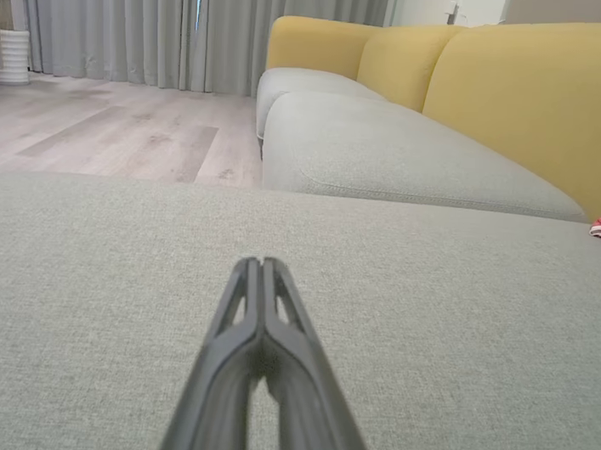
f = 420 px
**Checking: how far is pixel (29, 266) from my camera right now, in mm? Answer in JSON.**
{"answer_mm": 276}

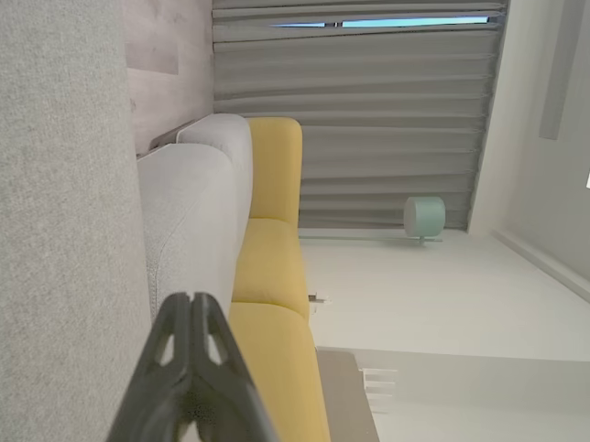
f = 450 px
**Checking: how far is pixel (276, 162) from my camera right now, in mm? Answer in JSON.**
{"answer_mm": 2828}

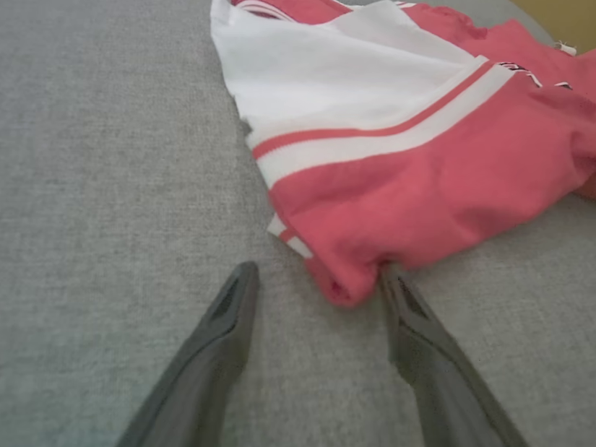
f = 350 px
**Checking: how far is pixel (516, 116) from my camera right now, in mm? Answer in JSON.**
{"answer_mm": 152}

